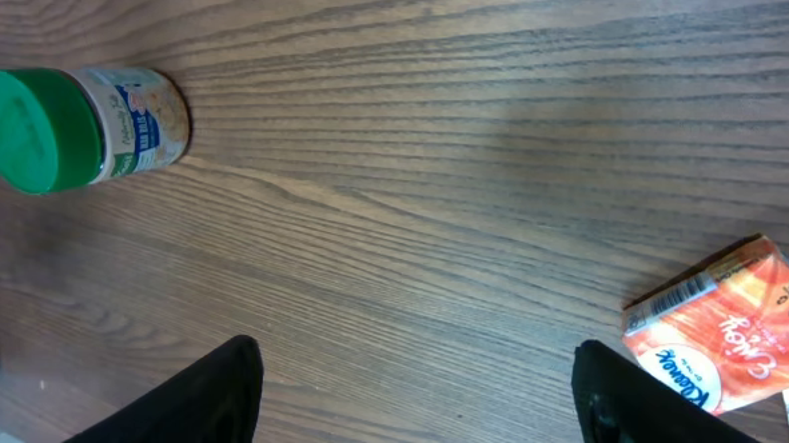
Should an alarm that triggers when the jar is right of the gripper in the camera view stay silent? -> yes
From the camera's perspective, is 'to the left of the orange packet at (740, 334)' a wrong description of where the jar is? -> no
